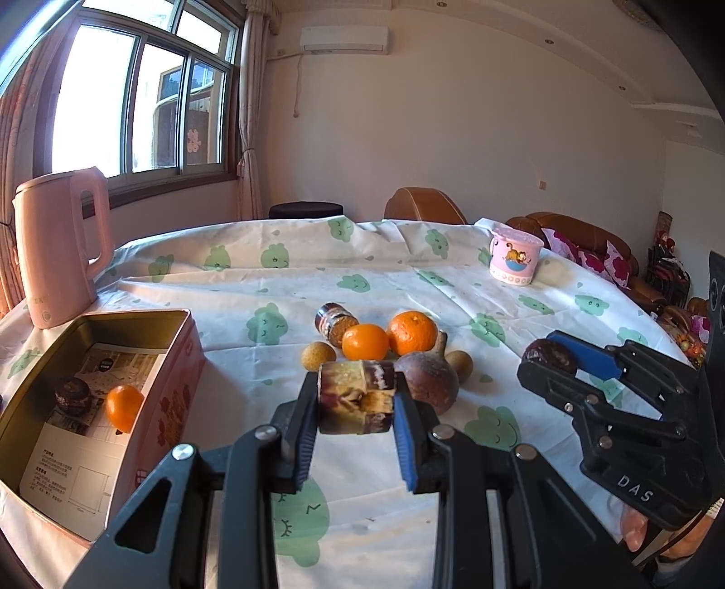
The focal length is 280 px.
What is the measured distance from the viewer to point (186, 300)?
30.2cm

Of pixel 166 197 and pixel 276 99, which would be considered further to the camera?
pixel 276 99

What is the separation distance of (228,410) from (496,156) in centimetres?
286.2

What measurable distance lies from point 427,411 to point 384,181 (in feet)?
8.373

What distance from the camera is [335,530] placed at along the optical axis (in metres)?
0.108

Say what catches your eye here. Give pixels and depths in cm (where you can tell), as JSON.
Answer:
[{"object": "pink cartoon cup", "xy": [514, 261], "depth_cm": 41.3}, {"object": "round table", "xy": [317, 272], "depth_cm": 40.1}, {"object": "brown stemmed fruit", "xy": [428, 383], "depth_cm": 16.4}, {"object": "pink kettle", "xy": [59, 245]}, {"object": "open pink tin", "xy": [181, 363], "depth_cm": 17.0}, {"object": "dark chestnut", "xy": [73, 397]}]

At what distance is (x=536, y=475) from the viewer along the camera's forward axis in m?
0.053

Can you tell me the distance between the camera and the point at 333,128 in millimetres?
2100

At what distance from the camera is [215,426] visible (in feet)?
0.526

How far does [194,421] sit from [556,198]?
10.855 ft

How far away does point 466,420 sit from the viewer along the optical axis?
0.180 metres

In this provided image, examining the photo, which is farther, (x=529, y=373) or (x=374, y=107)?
(x=374, y=107)

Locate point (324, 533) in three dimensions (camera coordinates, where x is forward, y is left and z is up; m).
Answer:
(0.106, 0.015, -0.113)

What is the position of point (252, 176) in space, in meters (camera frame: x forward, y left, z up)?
(2.044, 0.865, 1.129)

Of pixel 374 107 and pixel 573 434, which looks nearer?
pixel 573 434

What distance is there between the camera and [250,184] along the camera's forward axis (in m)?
2.047

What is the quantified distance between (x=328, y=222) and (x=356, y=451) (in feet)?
1.279

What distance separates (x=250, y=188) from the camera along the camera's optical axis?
2.061 metres
